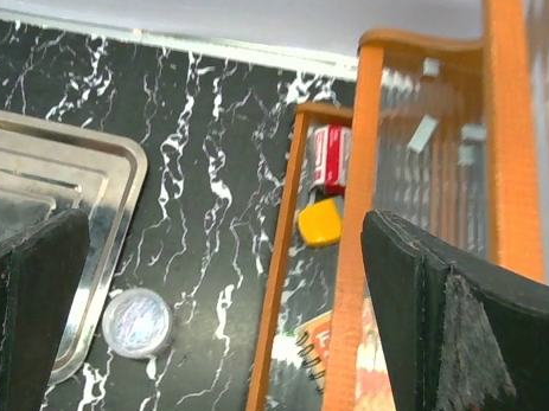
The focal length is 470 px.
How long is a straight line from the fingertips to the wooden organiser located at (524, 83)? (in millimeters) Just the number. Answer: 181
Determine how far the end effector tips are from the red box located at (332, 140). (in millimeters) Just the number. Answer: 371
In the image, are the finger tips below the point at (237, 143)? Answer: yes
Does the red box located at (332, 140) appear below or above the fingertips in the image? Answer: above
